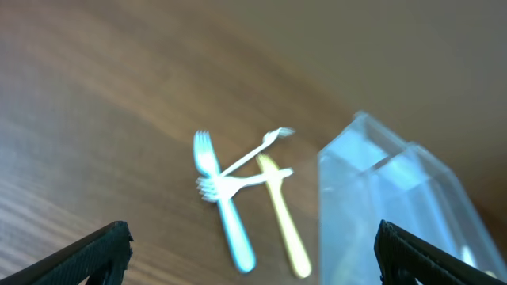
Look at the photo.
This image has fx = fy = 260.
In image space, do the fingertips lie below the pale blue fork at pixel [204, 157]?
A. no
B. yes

B

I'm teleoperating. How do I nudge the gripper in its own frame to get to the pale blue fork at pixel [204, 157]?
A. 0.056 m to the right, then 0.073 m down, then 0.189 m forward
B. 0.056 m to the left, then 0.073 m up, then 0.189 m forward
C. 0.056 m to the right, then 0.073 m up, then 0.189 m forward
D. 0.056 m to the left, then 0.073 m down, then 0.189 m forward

D

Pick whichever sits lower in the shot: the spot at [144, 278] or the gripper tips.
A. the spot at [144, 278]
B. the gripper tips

A

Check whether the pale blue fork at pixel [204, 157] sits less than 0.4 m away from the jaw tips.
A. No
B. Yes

B

